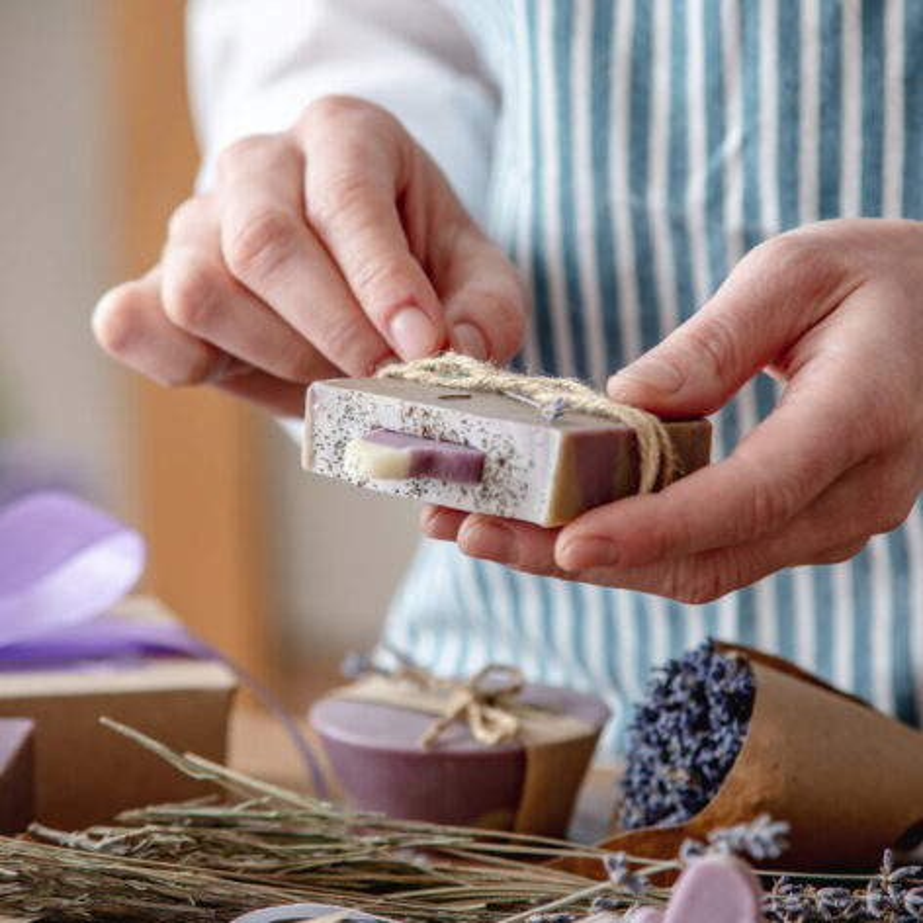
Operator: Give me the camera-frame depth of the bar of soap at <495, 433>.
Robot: 46.4 centimeters
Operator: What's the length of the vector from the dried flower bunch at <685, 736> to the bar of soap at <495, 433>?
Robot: 10.0 centimeters
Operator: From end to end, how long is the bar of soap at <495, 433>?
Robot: 9.0 centimeters
